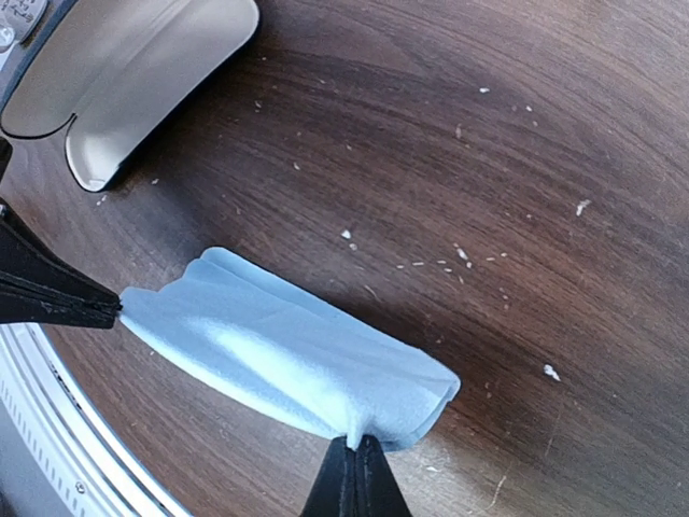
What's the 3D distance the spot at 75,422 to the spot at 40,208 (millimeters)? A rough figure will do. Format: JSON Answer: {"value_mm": 176}
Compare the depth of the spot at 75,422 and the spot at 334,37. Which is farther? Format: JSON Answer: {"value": "spot at 75,422"}
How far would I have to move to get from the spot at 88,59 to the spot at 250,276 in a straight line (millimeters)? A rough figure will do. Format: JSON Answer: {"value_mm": 166}
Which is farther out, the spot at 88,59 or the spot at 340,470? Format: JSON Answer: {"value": "spot at 88,59"}
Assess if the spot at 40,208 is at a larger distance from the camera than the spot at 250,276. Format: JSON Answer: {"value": true}
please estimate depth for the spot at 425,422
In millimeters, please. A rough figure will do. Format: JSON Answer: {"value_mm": 91}
